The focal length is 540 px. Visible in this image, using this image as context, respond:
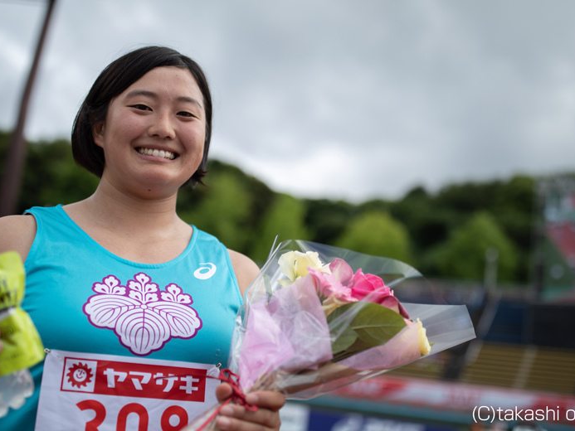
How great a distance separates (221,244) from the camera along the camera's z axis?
1.77 meters

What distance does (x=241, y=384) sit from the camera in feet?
4.29

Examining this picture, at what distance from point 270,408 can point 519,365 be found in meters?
22.8

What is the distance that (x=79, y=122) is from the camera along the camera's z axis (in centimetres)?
179

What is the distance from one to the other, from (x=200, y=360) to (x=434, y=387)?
1634cm

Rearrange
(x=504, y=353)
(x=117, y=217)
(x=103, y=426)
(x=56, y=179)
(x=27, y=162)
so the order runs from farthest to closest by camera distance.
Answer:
(x=27, y=162) > (x=56, y=179) > (x=504, y=353) > (x=117, y=217) > (x=103, y=426)

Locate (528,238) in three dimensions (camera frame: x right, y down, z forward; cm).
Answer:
(2132, 202, 4814)

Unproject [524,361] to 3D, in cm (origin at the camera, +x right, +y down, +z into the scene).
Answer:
(935, 577, 2148)

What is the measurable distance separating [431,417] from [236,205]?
26.4 meters

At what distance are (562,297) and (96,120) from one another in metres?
25.2

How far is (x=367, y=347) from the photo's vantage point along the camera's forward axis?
4.38ft

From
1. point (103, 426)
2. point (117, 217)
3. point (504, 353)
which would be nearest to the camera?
point (103, 426)

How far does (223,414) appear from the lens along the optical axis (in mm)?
1240

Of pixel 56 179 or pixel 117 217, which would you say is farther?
pixel 56 179

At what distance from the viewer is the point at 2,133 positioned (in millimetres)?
35298

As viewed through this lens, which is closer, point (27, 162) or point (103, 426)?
point (103, 426)

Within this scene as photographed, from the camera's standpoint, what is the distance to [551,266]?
78.1 ft

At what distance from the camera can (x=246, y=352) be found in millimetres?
1332

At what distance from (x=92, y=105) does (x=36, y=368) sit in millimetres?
801

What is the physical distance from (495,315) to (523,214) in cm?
3199

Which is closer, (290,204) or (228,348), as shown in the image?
(228,348)

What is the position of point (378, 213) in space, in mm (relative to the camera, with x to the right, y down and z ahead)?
(7655, -173, 45725)

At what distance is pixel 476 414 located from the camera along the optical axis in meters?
9.60
